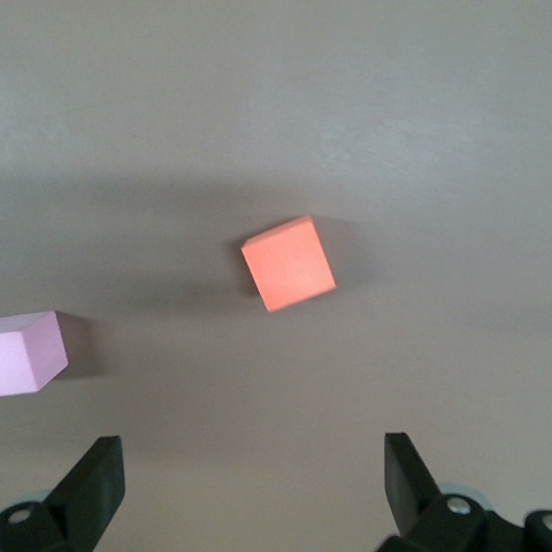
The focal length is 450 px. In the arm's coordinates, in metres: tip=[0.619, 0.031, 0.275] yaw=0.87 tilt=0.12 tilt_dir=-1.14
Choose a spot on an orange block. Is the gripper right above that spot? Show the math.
Orange block: pixel (285, 258)
Spot straight below the gripper: (282, 289)
Error right in the image ≈ 0.003 m
Error up in the image ≈ 0.027 m
Image right, in the arm's axes = (cos(yaw), sin(yaw)) = (cos(0.87), sin(0.87)) = (0.645, 0.764)
Image up, in the arm's axes = (-sin(yaw), cos(yaw)) = (-0.764, 0.645)
Move = error right × image right + error up × image up = 0.003 × (0.645, 0.764) + 0.027 × (-0.764, 0.645) = (-0.019, 0.020) m
New position = tip + move = (0.619, 0.031) + (-0.019, 0.020) = (0.600, 0.051) m
Distance to move = √((-0.019)² + 0.020²) = 0.028 m
Lined up (within 0.02 m)? 0.028 ≥ 0.02, so no
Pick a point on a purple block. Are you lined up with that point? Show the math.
Purple block: pixel (12, 355)
Spot straight below the gripper: (282, 289)
Error right in the image ≈ -0.243 m
Error up in the image ≈ -0.059 m
Image right, in the arm's axes = (cos(yaw), sin(yaw)) = (cos(0.87), sin(0.87)) = (0.645, 0.764)
Image up, in the arm's axes = (-sin(yaw), cos(yaw)) = (-0.764, 0.645)
Move = error right × image right + error up × image up = -0.243 × (0.645, 0.764) + (-0.059) × (-0.764, 0.645) = (-0.112, -0.224) m
New position = tip + move = (0.619, 0.031) + (-0.112, -0.224) = (0.507, -0.193) m
Distance to move = √((-0.112)² + (-0.224)²) = 0.250 m
Lined up (within 0.02 m)? 0.250 ≥ 0.02, so no
